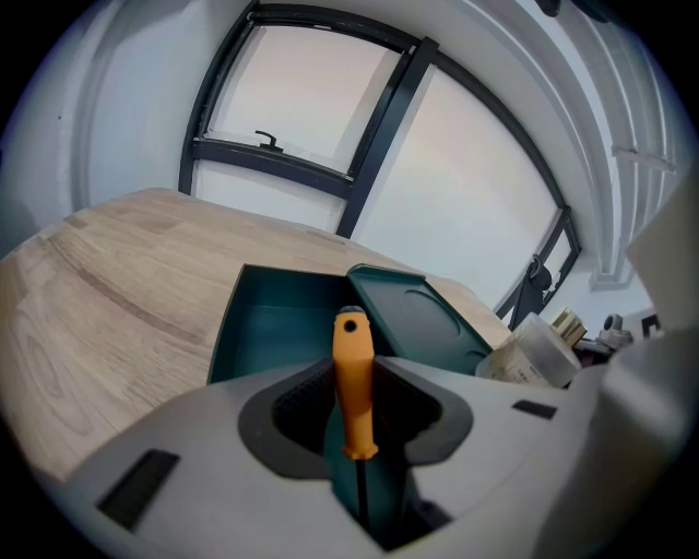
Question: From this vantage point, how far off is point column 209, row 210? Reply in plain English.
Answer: It's about 31.9 cm away.

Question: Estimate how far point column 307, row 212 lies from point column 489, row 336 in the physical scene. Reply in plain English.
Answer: Looks like 83.6 cm.

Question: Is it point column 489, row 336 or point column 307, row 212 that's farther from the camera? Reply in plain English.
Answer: It would be point column 307, row 212.

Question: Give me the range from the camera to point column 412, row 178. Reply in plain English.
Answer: Maybe 70.2 cm.

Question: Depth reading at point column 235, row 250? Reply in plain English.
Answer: About 23.8 cm.

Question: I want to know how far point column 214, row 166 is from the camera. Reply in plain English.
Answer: The camera is 55.7 cm from point column 214, row 166.

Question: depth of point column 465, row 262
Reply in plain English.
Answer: Depth: 97.8 cm.

